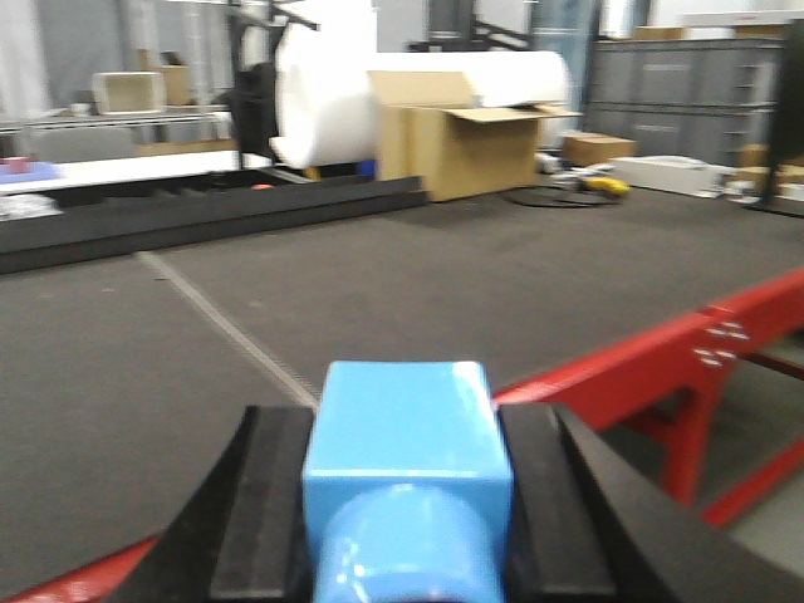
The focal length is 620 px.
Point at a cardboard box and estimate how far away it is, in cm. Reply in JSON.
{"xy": [467, 151], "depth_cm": 165.3}
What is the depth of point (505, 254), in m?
1.263
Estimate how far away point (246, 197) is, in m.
1.348
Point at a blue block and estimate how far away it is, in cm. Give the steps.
Pixel: (408, 478)
Endpoints: (303, 482), (511, 482)
Span in the image = 511 - 303 = 208 px
Physical span ≈ 3.0 cm
Distance from the camera = focal length * physical span / span in the image = 620 * 3.0 / 208 = 8.9 cm
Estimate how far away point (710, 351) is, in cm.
95.8
